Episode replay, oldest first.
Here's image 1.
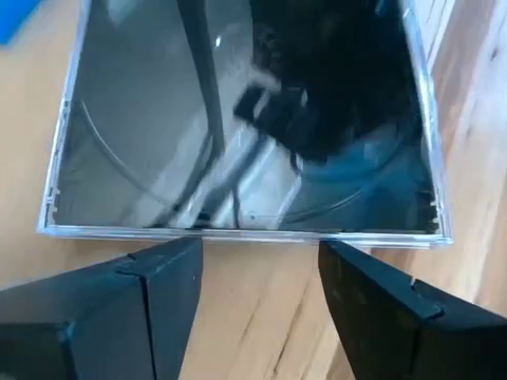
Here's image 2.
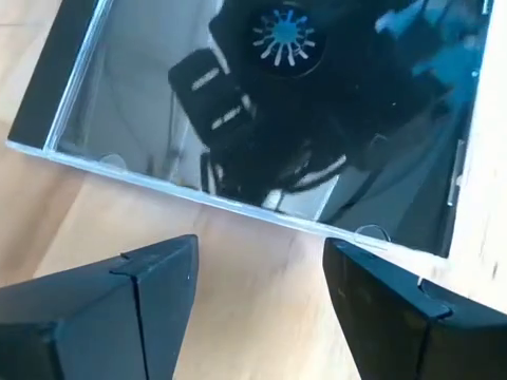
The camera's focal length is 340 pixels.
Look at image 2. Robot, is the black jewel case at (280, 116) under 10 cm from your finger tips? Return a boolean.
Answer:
True
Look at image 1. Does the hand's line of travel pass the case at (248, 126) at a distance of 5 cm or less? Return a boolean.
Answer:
True
